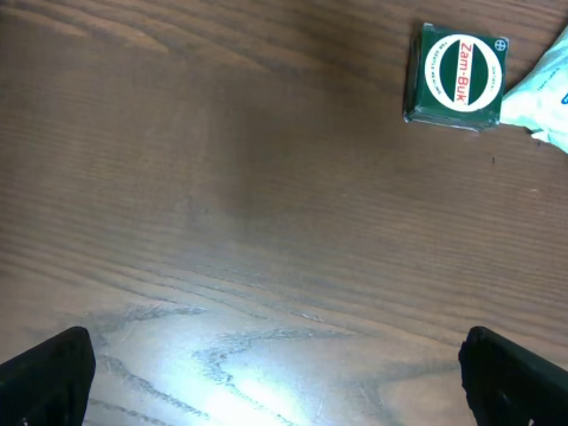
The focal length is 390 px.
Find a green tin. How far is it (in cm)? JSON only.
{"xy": [456, 69], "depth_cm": 26.5}
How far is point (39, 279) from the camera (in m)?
0.275
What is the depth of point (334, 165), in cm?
28.5
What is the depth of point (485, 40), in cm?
26.7
